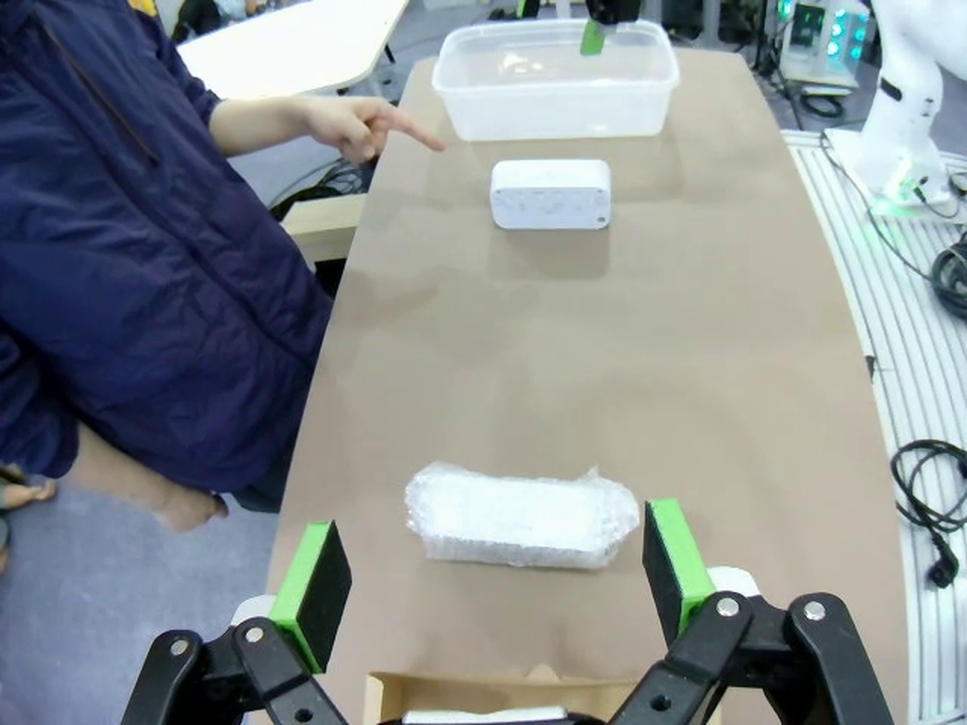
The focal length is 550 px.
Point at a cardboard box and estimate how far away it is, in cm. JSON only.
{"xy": [387, 698], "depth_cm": 34.5}
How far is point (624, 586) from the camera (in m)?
0.426
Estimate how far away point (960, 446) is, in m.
0.539
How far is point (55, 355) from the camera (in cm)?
40.7
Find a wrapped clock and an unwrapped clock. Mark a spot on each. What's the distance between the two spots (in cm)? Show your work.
Wrapped clock: at (522, 518), depth ≈ 39.2 cm
Unwrapped clock: at (552, 195), depth ≈ 58.2 cm
Difference in the image plane ≈ 30.6 cm
Depth difference = 58.2 − 39.2 = 19.0 cm
Distance = √(difference in the image plane² + depth difference²) = √(30.6² + 19.0²) = 36.0 cm
